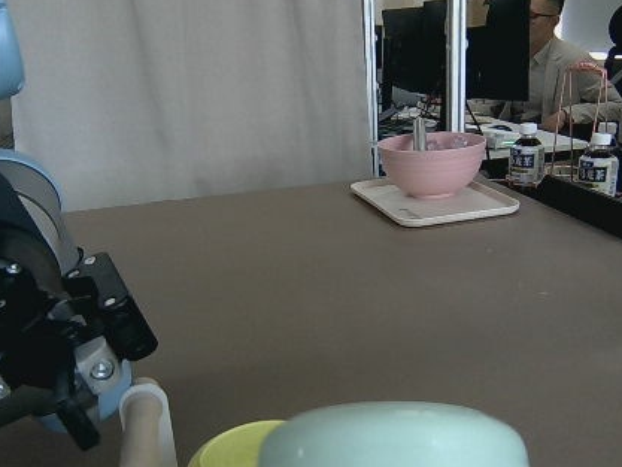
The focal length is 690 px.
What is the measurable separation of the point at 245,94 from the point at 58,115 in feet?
1.628

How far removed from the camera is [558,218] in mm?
1096

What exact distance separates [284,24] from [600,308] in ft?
4.611

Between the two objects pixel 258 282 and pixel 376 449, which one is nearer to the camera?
pixel 376 449

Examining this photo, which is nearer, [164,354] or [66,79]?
[164,354]

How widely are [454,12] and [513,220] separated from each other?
51.3 centimetres

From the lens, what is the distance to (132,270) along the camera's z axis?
38.98 inches

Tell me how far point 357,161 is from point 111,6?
78.3 cm

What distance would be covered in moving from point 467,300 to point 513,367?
172mm

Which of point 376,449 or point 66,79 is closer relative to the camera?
point 376,449

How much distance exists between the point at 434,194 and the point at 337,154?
2.744 feet

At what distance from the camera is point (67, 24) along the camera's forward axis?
1826 mm

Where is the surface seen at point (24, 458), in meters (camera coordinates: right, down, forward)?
(-0.233, 0.183, 0.557)

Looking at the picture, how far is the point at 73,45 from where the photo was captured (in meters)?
1.837

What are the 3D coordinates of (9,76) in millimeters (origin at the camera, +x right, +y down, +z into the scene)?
(-270, -140, 636)

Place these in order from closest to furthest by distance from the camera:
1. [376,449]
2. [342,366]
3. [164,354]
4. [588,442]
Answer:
[376,449] < [588,442] < [342,366] < [164,354]

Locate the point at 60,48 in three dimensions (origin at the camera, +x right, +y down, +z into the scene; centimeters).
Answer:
(-64.6, -47.6, 183.3)

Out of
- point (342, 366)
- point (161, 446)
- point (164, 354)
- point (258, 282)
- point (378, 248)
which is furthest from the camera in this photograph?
point (378, 248)

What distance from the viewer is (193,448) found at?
55.4 cm

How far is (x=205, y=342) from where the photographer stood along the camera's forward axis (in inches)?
29.32

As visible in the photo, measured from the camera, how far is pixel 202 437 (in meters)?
0.570

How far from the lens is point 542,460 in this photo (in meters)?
0.507

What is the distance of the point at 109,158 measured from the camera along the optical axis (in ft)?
6.273
